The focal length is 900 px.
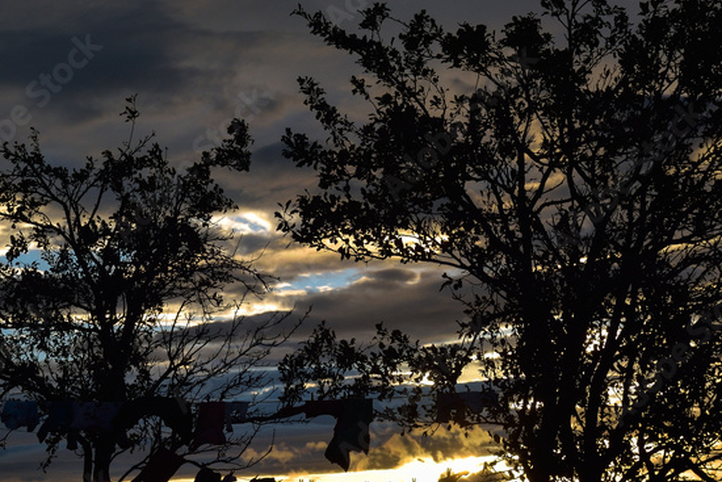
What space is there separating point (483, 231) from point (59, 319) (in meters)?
7.70

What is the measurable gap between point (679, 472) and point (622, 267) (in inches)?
120

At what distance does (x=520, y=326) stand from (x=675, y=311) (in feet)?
7.50

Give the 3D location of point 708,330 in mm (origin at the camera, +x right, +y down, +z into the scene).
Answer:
(5047, 1277, 13640)

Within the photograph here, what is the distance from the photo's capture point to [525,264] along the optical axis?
14.4 meters

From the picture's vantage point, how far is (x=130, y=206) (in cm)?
1725

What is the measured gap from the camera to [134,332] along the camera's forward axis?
16693 millimetres

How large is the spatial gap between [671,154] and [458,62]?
3.54 m

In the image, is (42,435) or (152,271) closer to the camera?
(42,435)

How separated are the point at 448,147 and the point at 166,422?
6.24 meters

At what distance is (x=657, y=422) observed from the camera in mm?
13714

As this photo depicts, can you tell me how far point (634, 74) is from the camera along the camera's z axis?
14.3m

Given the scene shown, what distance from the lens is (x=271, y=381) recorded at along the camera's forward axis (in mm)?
16700

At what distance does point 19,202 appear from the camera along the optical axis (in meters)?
17.0

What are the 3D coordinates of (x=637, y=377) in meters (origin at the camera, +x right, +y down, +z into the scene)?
(4.22, 2.07, 14.34)

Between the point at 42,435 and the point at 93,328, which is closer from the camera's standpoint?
the point at 42,435

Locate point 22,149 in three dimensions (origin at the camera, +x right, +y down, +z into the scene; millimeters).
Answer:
(-6525, -1765, 17053)

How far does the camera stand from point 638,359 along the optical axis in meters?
14.5

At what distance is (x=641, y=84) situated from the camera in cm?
1423

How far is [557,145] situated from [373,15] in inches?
145
